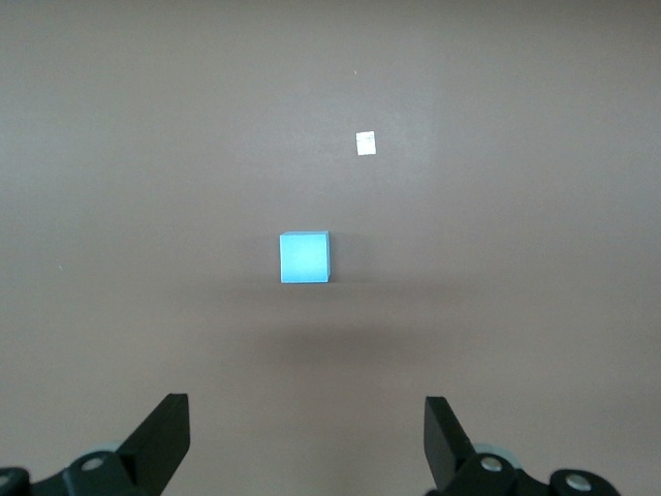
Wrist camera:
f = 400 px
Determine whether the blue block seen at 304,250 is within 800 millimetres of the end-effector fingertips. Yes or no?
yes
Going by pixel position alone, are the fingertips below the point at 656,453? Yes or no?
no
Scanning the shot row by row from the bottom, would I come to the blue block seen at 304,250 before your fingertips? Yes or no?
no
